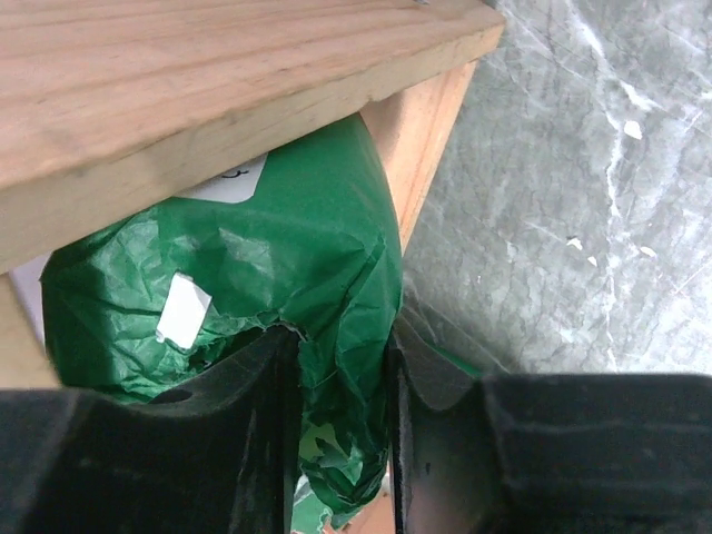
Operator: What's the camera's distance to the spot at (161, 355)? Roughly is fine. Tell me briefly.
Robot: 12 cm from the camera.
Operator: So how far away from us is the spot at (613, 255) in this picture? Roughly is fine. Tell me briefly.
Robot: Somewhere near 28 cm.
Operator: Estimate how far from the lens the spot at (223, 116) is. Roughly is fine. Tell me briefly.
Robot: Its depth is about 9 cm.
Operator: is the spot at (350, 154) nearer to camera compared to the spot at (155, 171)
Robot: nope
